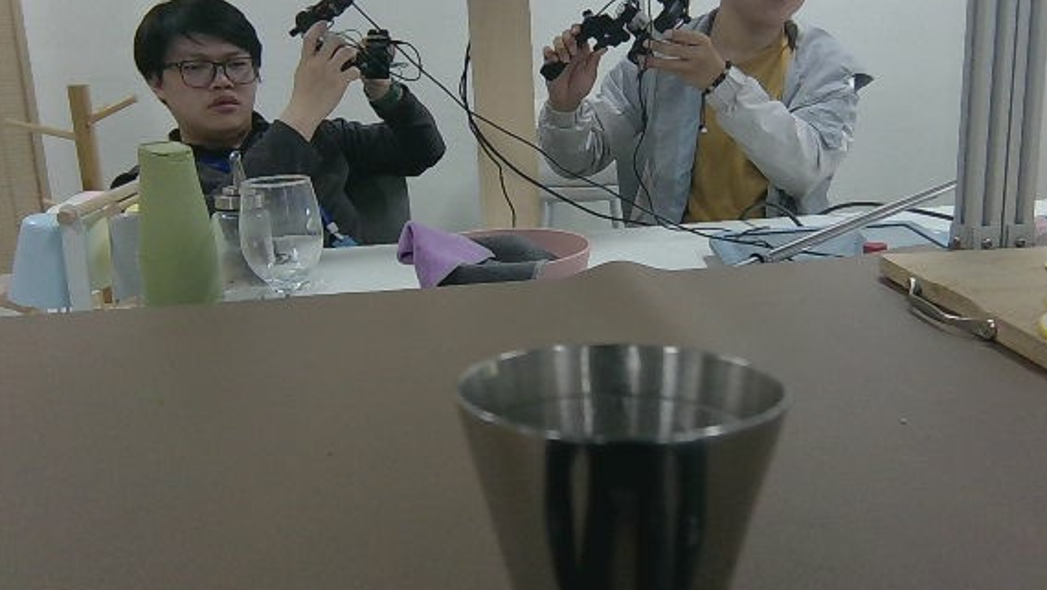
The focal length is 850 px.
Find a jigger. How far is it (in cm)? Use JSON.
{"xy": [621, 456], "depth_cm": 14.5}
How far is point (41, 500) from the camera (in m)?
0.407
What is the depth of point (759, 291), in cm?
69.7
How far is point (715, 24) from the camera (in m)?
1.667
